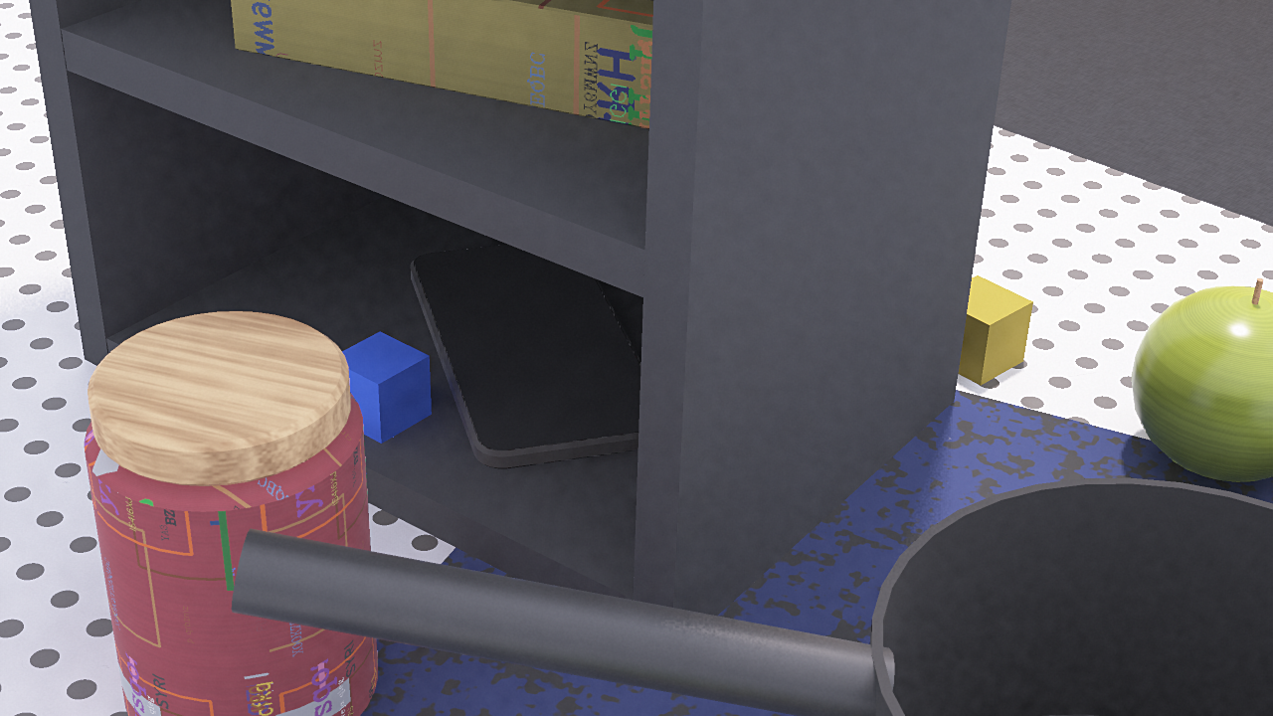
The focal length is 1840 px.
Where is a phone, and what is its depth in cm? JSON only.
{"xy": [530, 356], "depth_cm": 73.8}
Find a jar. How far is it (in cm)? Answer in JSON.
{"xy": [191, 497], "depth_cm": 51.6}
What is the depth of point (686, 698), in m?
0.608
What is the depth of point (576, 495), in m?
0.673
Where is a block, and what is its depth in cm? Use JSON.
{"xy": [389, 385], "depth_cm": 68.9}
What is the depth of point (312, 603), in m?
0.468
